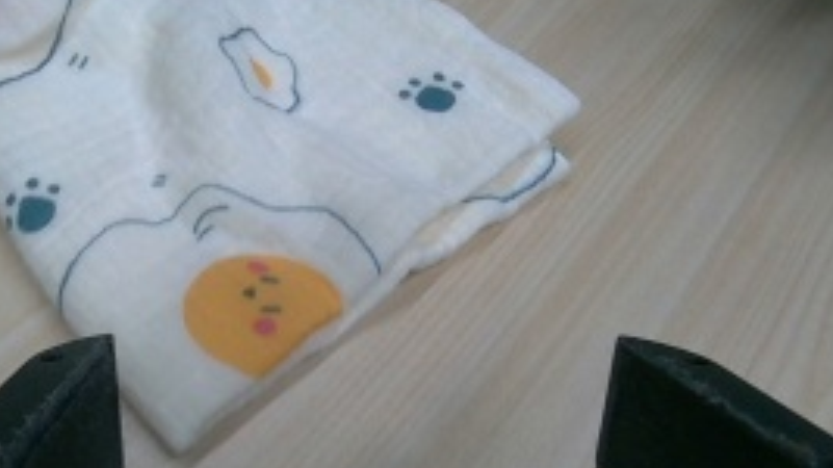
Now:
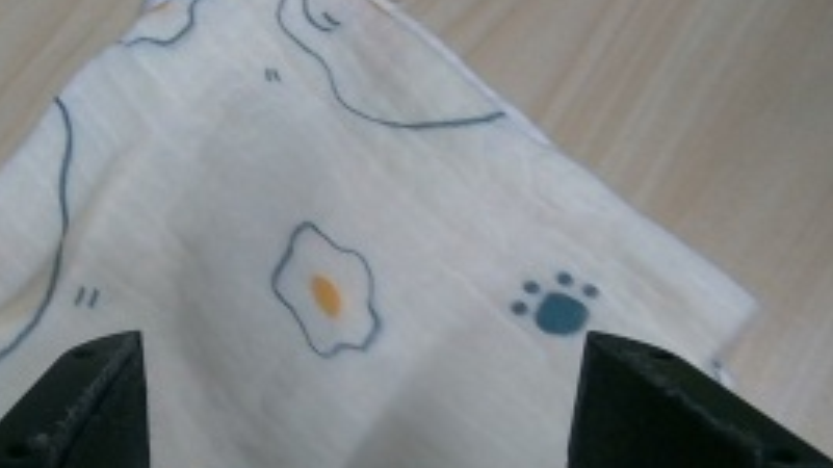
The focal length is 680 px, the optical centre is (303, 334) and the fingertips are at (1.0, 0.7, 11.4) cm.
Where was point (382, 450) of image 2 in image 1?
[296, 168]
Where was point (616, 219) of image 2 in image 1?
[477, 42]
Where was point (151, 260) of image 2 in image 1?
[130, 40]
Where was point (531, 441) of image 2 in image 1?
[410, 174]
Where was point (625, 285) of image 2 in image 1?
[483, 82]
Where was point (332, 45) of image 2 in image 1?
out of view
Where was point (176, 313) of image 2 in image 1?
[145, 75]
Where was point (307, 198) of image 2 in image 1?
[252, 16]
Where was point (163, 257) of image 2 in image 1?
[140, 39]
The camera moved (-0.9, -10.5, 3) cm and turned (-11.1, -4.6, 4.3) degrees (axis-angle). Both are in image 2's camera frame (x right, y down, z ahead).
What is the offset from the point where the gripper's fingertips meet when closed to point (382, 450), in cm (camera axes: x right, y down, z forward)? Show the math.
Same point in image 1: (296, 168)
Lens distortion: small
Without the rotation = (296, 168) rotated by (11.1, 4.6, -4.3) degrees = (334, 18)
Disparity in y = 18 - 450 = -432 px
Pixels from centre = 18 - 334 = -316 px
Depth = (focal length · move down - pixels from centre · move ahead) / disparity = (680 · (-10.5) - (-316) · 3) / (-432) = (-7140 - (-948)) / (-432) = -6192 / (-432) = 14.3 cm
Right of the camera = (x - centre x) · depth / focal length = (382 - 303) · 14.3 / 680 = 1.7 cm
Down from the camera = (y - centre y) · depth / focal length = (450 - 334) · 14.3 / 680 = 2.4 cm
From the fingertips = (right, down, depth) - fingertips = (1.7, 2.4, 14.3) - (1.0, 0.7, 11.4) = (0.7, 1.7, 2.9) cm
Between the fingers? no
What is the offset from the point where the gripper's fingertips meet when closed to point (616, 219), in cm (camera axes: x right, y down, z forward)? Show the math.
Same point in image 1: (477, 42)
Lens distortion: small
Without the rotation = (477, 42) rotated by (11.1, 4.6, -4.3) degrees = (530, -158)
Disparity in y = -158 - 219 = -377 px
Pixels from centre = -158 - 334 = -492 px
Depth = (focal length · move down - pixels from centre · move ahead) / disparity = (680 · (-10.5) - (-492) · 3) / (-377) = (-7140 - (-1476)) / (-377) = -5664 / (-377) = 15.0 cm
Right of the camera = (x - centre x) · depth / focal length = (616 - 303) · 15.0 / 680 = 6.9 cm
Down from the camera = (y - centre y) · depth / focal length = (219 - 334) · 15.0 / 680 = -2.5 cm
From the fingertips = (right, down, depth) - fingertips = (6.9, -2.5, 15.0) - (1.0, 0.7, 11.4) = (5.9, -3.2, 3.6) cm
Between the fingers? no
